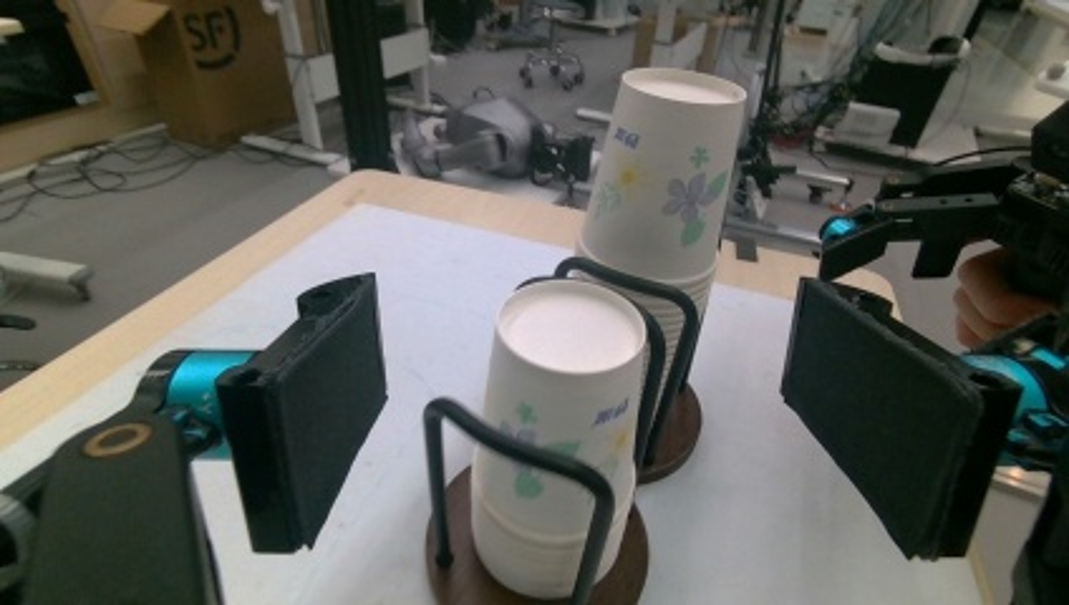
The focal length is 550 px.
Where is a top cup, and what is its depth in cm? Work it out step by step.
Position in the image: (661, 182)
Edges: (600, 157), (730, 189)
Span in pixels = sqrt((730 - 600)^2 + (189 - 157)^2) = 134 px
True span: about 5.8 cm
Depth = focal length * true span / span in pixels = 550 * 5.8 / 134 = 23.8 cm
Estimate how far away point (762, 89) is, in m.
1.63
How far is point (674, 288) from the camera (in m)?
0.23
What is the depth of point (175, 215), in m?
1.75
